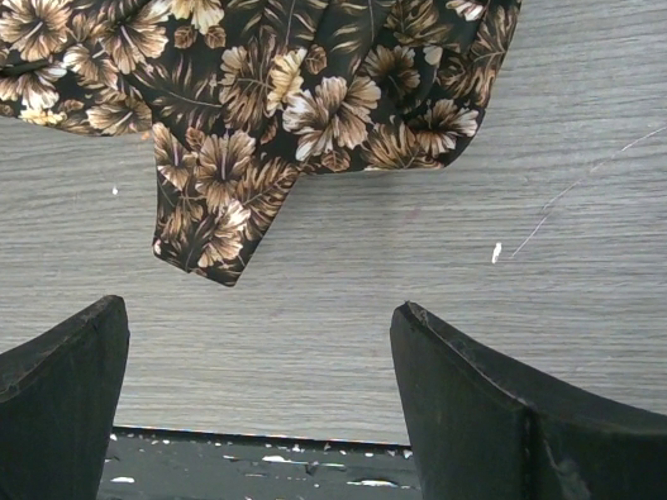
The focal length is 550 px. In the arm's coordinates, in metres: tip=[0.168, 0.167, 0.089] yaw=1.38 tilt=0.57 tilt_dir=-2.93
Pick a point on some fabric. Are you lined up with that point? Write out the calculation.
Fabric: at (296, 52)
Going straight down, the gripper lands at: (309, 223)
Error right in the image ~ 0.000 m
Error up in the image ~ 0.066 m
Image right, in the arm's axes = (cos(yaw), sin(yaw)) = (cos(1.38), sin(1.38)) = (0.190, 0.982)
Image up, in the arm's axes = (-sin(yaw), cos(yaw)) = (-0.982, 0.190)
Move = error right * image right + error up * image up = 0.000 * (0.190, 0.982) + 0.066 * (-0.982, 0.190) = (-0.065, 0.013) m
New position = tip + move = (0.168, 0.167) + (-0.065, 0.013) = (0.103, 0.180) m
Distance to move = sqrt((-0.065)**2 + 0.013**2) = 0.066 m
Lined up (within 0.02 m)? 0.066 >= 0.02, so no
